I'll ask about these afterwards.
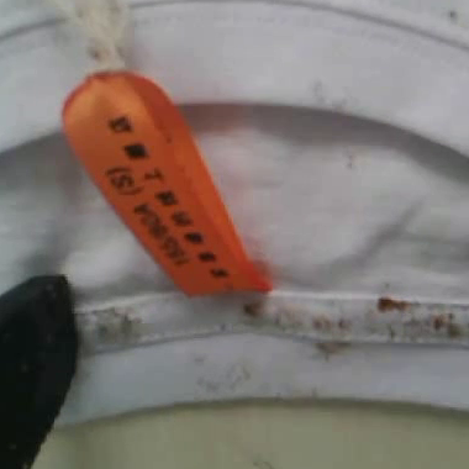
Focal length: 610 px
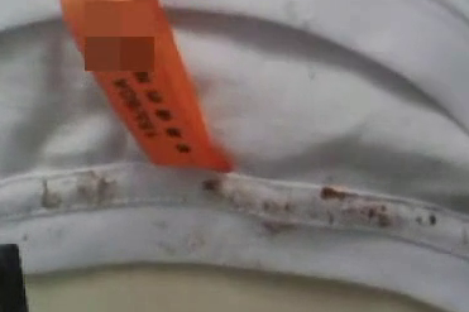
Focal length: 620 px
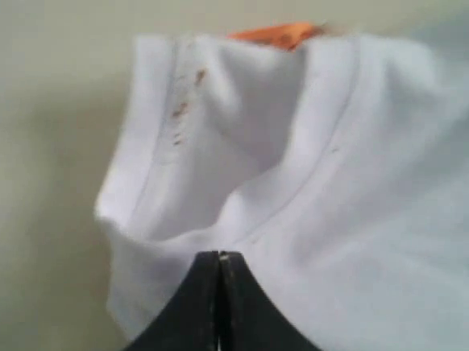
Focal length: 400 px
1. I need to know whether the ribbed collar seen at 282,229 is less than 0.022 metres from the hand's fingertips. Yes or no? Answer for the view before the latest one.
no
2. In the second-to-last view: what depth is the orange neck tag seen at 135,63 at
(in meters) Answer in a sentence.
The range from the camera to the orange neck tag seen at 135,63 is 0.128 metres.
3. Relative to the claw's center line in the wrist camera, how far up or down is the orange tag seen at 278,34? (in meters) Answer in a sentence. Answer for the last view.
Seen from the wrist camera, the orange tag seen at 278,34 sits off the gripper axis vertically, at 0.068 metres up.
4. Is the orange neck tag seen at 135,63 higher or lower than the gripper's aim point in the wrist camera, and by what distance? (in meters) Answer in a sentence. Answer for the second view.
The up/down move of the end effector in its own frame that lines it up with the orange neck tag seen at 135,63 is 0.039 metres up.
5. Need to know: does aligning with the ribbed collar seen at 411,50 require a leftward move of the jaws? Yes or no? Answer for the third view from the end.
no
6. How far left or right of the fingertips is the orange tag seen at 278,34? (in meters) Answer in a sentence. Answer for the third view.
The lateral move that lines the hand up with the orange tag seen at 278,34 is 0.027 metres right.
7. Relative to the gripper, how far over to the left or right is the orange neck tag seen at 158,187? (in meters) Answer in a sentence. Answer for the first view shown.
Compared with the fingertips, the orange neck tag seen at 158,187 sits off to the side by 0.027 metres left.
